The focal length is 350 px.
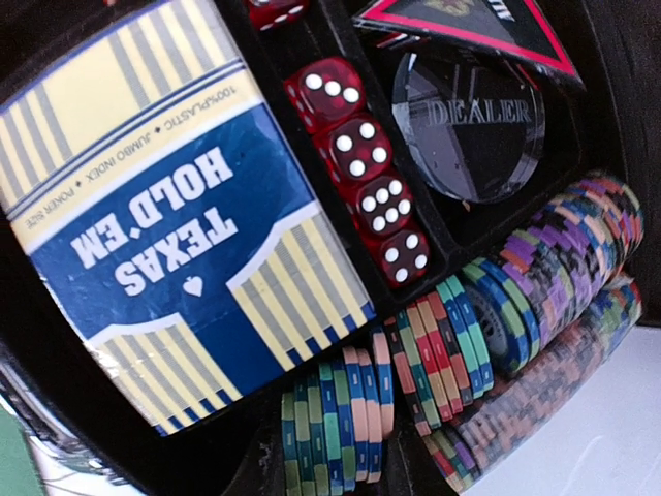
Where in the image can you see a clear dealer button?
(470, 120)

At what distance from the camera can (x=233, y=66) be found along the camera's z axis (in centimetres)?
6.4

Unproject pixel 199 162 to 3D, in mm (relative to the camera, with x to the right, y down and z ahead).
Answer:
(-26, -17, 66)

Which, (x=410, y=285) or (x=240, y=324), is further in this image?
(x=410, y=285)

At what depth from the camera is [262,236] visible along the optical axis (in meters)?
0.07

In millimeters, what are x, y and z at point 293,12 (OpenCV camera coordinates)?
(-9, -58, 74)

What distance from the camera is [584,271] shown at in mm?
88

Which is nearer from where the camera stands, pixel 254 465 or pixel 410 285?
pixel 254 465

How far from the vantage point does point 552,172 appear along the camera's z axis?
10.8 centimetres

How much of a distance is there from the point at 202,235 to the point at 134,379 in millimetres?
39

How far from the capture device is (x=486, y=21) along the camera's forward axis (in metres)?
0.08

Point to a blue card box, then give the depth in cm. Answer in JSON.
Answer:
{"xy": [175, 217], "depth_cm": 6.7}

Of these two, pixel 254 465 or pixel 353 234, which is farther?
pixel 353 234

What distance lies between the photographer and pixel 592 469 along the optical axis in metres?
0.14

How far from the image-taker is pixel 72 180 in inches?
2.31

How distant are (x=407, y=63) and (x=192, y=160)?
0.06 metres

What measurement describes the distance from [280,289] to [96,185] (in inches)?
1.80

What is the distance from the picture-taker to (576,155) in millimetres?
107

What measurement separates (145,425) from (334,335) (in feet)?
0.18
